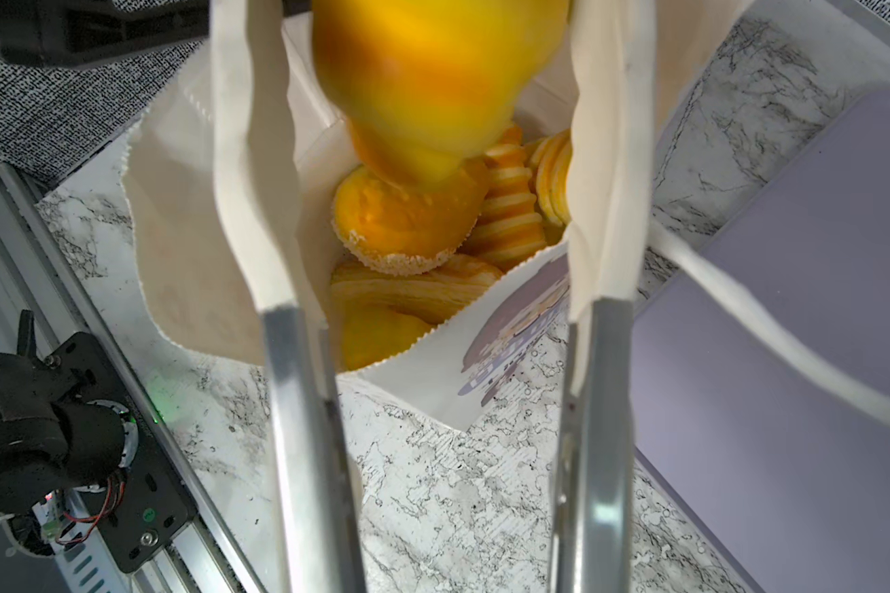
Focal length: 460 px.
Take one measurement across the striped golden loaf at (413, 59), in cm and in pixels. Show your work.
Physical span ≈ 5.2 cm
Edges: (314, 59), (550, 59)
Apparent span = 550 − 314 = 236 px
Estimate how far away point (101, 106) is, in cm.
51.2
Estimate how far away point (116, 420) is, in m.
0.381
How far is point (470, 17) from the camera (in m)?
0.087
